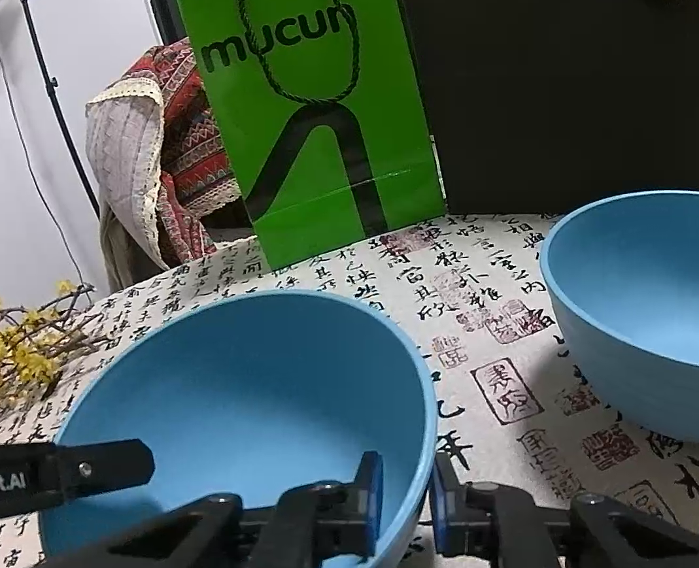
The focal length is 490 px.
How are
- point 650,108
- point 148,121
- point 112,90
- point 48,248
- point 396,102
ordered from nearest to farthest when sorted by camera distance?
point 650,108, point 396,102, point 148,121, point 112,90, point 48,248

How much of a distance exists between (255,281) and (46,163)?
4.991ft

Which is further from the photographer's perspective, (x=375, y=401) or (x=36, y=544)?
(x=36, y=544)

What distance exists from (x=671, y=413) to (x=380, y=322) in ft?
0.363

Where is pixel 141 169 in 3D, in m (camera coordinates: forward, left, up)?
(0.831, 0.387, 0.220)

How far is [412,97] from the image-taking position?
1.344 ft

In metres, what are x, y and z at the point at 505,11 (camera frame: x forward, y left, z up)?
(0.332, -0.116, 0.224)

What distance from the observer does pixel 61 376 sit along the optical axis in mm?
413

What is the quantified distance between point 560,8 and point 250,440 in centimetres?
36.6

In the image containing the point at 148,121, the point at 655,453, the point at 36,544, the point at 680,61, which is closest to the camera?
the point at 655,453

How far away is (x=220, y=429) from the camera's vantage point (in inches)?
8.13

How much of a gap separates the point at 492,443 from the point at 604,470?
0.055 m

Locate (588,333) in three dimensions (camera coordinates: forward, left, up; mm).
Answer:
(156, -84, -16)

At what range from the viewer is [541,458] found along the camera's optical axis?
7.63 inches

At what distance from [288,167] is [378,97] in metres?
0.099

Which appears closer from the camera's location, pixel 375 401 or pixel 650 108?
pixel 375 401

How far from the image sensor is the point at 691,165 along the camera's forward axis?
0.314 meters

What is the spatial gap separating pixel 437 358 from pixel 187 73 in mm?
856

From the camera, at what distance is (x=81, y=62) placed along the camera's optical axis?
1.417 m

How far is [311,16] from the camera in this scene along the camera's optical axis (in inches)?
14.41

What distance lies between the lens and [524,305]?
298 mm

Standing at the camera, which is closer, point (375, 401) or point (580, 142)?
point (375, 401)

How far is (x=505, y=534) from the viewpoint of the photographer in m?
0.070
